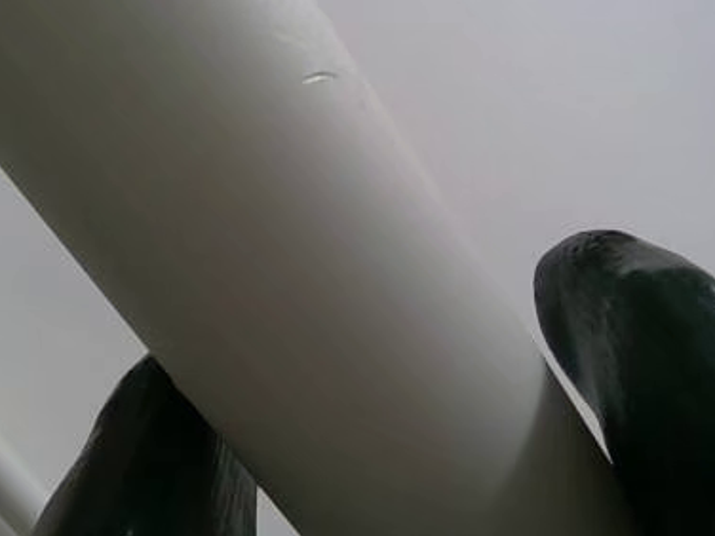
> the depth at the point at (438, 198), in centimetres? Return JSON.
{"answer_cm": 7.5}
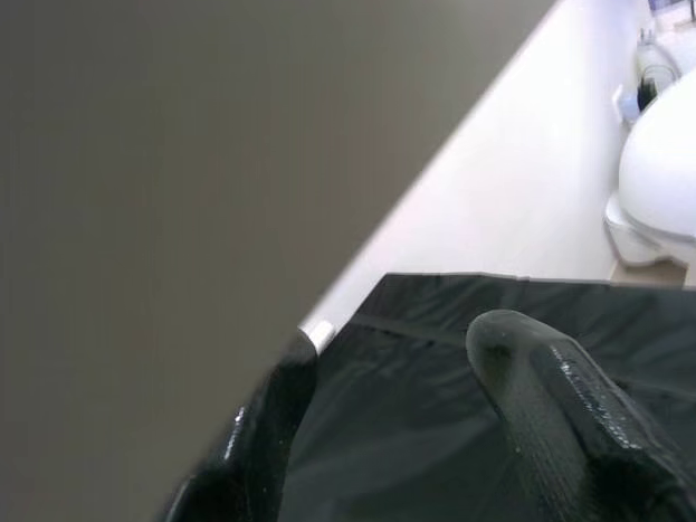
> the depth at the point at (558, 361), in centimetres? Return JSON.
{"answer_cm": 7.0}
